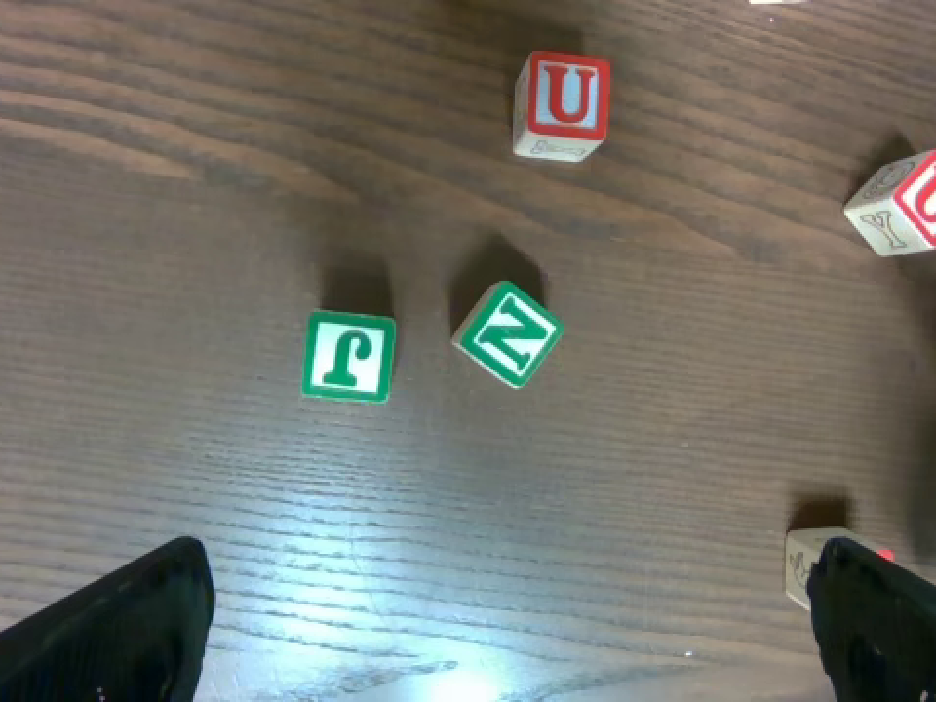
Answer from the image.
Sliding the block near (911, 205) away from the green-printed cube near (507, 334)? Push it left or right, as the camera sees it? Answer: right
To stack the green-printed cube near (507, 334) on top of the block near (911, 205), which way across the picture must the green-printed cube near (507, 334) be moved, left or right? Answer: right
